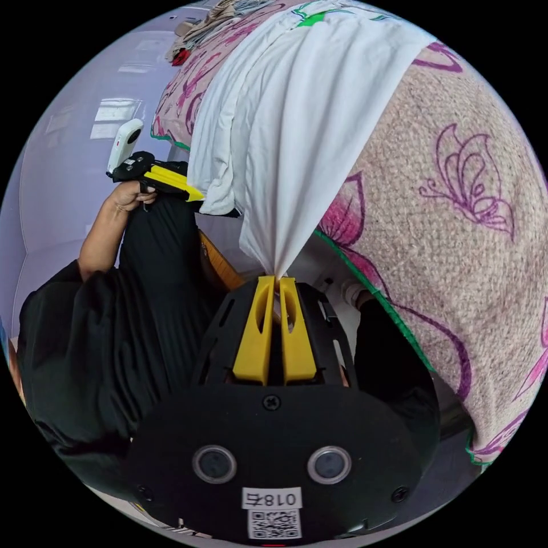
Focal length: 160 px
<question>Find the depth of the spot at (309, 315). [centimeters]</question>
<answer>8.5</answer>
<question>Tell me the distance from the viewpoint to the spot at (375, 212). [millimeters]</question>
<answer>99</answer>
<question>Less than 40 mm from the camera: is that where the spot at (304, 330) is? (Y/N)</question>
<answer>N</answer>
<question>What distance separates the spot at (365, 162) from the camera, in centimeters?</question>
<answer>8.6</answer>
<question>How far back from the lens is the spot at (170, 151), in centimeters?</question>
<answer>164.0</answer>
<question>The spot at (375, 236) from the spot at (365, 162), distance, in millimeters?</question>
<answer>56</answer>
